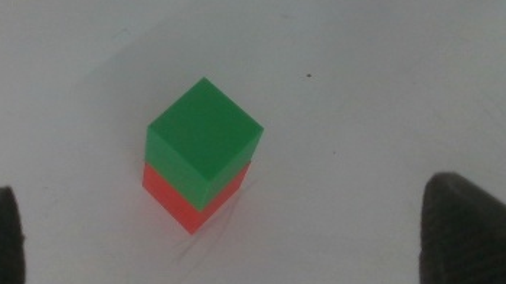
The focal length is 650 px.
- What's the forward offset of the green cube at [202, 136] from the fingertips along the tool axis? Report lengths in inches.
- 9.1 inches
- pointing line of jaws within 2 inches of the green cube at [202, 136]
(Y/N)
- N
